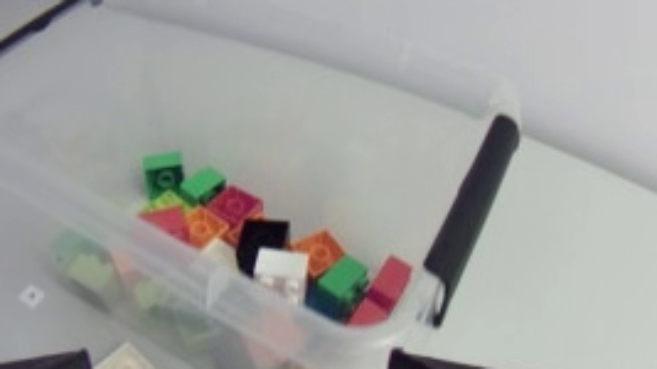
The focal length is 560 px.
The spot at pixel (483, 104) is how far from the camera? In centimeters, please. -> 29.8 centimeters.
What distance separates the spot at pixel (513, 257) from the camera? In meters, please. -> 0.434 meters.
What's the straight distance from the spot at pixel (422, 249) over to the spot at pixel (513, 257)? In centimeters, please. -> 10.6 centimeters.
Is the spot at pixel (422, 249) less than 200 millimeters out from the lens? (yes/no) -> No.
